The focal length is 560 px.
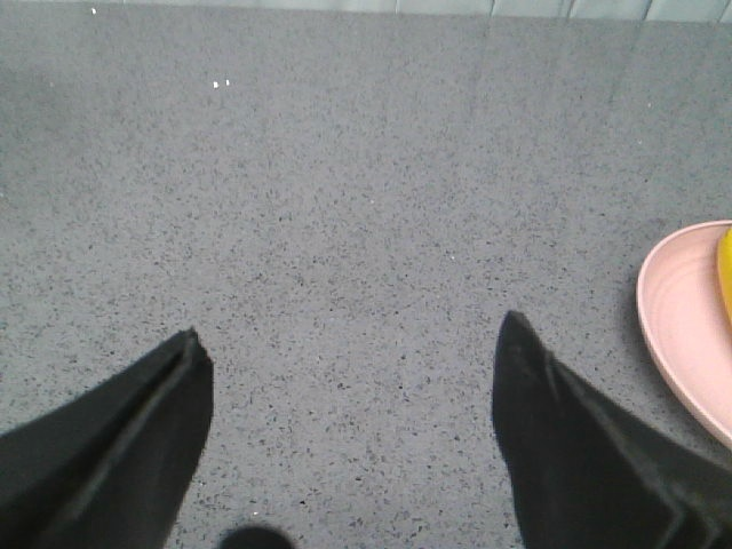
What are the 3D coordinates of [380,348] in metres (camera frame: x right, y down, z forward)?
(0.008, 0.059, 0.333)

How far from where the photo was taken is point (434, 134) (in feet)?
1.630

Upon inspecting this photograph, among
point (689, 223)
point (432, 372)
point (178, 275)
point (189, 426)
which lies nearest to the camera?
point (189, 426)

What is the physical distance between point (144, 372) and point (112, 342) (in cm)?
26.4

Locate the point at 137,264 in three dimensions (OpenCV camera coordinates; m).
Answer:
(-0.152, 0.010, 0.375)

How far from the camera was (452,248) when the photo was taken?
1.297 ft

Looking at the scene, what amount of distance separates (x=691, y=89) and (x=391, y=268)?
1.311 feet

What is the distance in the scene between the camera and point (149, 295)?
35.7 centimetres

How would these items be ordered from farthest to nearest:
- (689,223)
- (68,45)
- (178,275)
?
(68,45), (689,223), (178,275)

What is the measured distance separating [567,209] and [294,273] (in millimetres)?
214

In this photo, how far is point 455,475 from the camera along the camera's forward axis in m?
0.282

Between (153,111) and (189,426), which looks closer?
(189,426)

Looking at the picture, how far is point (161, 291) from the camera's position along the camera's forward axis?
35.9 centimetres

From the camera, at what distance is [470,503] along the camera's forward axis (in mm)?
273

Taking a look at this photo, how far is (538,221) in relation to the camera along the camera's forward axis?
1.374 feet

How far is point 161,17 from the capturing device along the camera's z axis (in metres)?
0.643

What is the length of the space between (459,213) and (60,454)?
37.2cm

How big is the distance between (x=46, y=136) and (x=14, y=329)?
0.677 feet

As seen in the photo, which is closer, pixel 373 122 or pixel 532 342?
pixel 532 342

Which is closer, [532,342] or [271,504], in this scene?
[532,342]

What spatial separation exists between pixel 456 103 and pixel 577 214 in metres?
0.174

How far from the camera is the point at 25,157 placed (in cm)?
45.3

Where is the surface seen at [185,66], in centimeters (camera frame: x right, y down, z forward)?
(-18.2, -18.3, 56.6)
